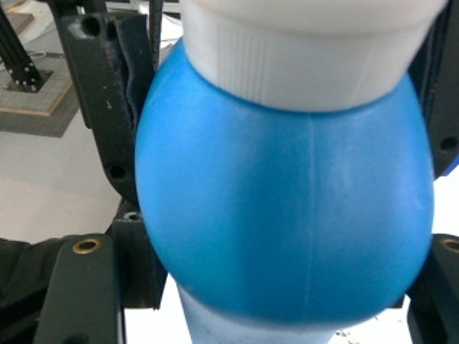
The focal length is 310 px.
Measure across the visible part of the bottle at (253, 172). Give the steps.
True size ≈ 5.6 cm
Endpoints: (136, 172), (432, 172)
Size in pixels = 432 - 136 = 296 px
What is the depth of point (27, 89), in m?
1.483
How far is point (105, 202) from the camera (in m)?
1.157
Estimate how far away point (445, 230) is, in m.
0.343
